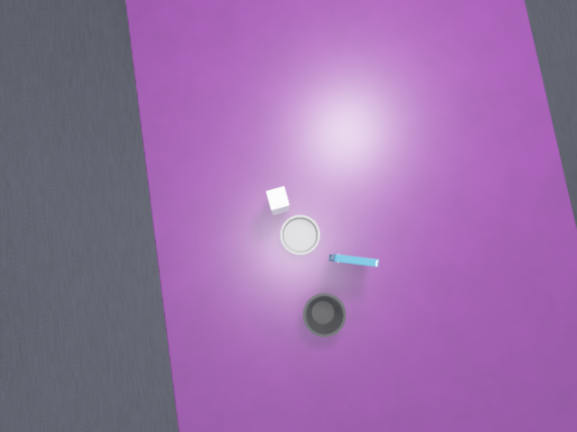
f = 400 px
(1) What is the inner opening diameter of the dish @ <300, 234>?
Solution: 2.3 in
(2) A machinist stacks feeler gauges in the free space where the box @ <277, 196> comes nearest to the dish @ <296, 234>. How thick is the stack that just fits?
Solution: 0.5 in
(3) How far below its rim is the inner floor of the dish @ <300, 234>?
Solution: 0.4 in
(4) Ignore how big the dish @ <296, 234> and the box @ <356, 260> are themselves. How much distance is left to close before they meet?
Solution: 1.0 in
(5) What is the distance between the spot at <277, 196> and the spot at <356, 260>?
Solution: 5.9 in
